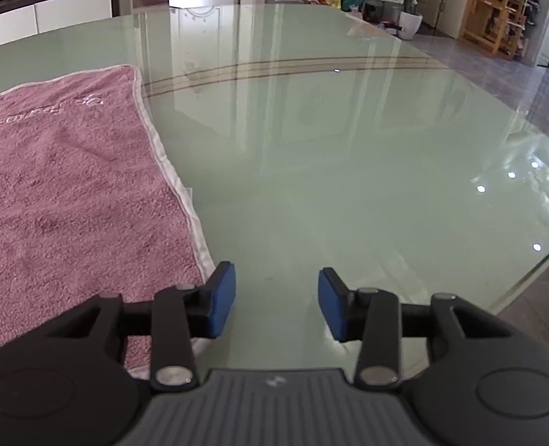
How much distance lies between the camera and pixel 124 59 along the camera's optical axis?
13.34 inches

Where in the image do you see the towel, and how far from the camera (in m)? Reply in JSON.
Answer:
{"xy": [29, 184], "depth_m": 0.185}

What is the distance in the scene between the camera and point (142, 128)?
23.6 cm

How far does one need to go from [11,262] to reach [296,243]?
0.513 ft

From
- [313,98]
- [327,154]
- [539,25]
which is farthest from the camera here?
[539,25]

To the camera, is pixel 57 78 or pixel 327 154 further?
pixel 57 78

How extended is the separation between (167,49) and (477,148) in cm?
35.8

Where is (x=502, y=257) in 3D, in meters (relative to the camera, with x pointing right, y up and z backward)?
(0.145, -0.025, -0.187)

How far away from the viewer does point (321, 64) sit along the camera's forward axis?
1.198 feet

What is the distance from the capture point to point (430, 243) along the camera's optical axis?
191 mm

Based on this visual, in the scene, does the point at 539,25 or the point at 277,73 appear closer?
the point at 277,73

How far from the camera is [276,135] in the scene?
0.827 feet

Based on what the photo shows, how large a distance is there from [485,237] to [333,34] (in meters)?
0.400

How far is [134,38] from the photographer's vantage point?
0.392m

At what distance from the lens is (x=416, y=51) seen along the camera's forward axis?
469mm

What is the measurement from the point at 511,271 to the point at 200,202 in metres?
0.195

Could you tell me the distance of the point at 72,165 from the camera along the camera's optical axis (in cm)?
20.1

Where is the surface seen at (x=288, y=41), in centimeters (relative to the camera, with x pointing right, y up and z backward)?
(1.8, 23.7, -41.5)

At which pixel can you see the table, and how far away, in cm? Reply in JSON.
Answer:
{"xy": [368, 146], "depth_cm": 25.4}
